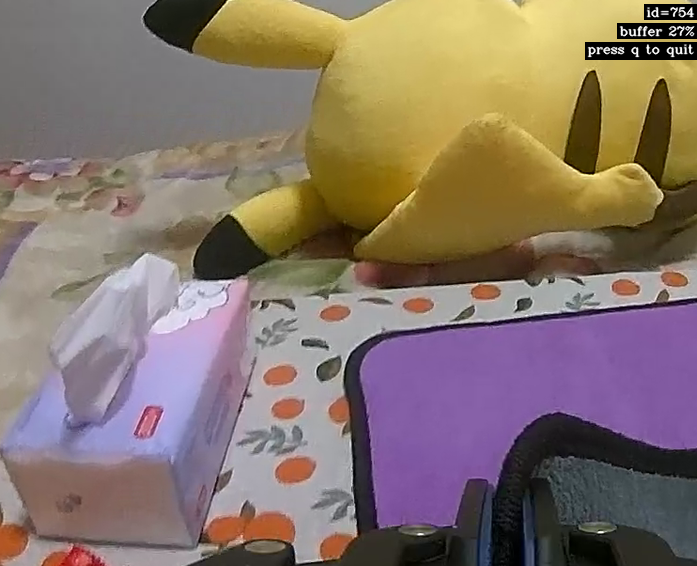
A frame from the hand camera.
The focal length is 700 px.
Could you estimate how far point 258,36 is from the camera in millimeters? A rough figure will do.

540

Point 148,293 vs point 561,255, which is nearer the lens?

point 148,293

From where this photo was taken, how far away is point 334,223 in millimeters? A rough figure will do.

647

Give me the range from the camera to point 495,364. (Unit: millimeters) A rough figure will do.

399

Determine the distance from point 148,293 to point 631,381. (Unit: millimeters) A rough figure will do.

272

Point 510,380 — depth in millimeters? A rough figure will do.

384

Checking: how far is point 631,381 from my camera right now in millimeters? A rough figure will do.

370

